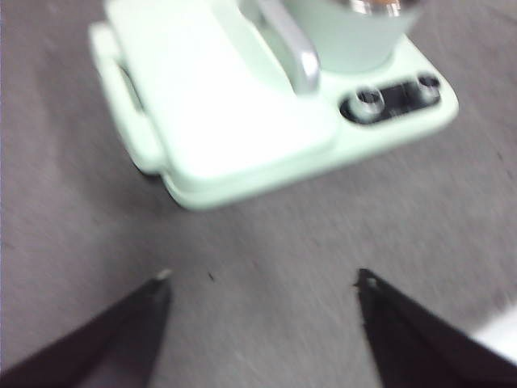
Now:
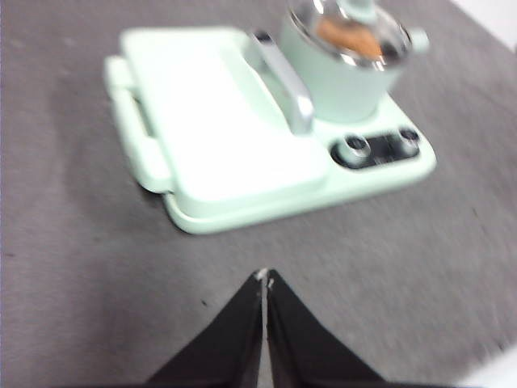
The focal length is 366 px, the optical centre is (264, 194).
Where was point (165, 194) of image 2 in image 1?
[161, 172]
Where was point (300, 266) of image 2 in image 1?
[311, 233]
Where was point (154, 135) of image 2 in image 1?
[145, 109]
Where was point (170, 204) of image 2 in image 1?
[168, 182]
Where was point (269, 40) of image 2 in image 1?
out of view
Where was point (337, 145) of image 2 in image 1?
[347, 100]
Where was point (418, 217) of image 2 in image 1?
[437, 168]
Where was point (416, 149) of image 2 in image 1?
[436, 97]
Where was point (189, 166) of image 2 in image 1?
[182, 141]
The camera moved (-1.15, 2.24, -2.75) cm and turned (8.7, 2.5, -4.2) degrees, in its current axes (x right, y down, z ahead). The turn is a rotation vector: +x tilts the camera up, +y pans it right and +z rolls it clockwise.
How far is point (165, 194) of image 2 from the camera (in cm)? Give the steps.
In image 1: (161, 172)
Lens distortion: small
With the camera's turn undone = (161, 172) rotated by (-8.7, -2.5, 4.2) degrees = (143, 220)
Parallax in y = 220 − 194 = 26 px
Pixels from centre = 220 − 194 = 26 px
Depth = (focal length × move down − pixels from centre × move ahead) ÷ parallax = (366 × 2.24 − 26 × (-2.75)) ÷ 26 = (819.84 − (-71.5)) ÷ 26 = 891.34 ÷ 26 = 34.3 cm
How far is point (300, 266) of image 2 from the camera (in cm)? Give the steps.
In image 1: (311, 233)
Lens distortion: small
With the camera's turn undone = (311, 233) rotated by (-8.7, -2.5, 4.2) degrees = (291, 293)
Parallax in y = 293 − 266 = 27 px
Pixels from centre = 293 − 194 = 99 px
Depth = (focal length × move down − pixels from centre × move ahead) ÷ parallax = (366 × 2.24 − 99 × (-2.75)) ÷ 27 = (819.84 − (-272.25)) ÷ 27 = 1092.09 ÷ 27 = 40.4 cm
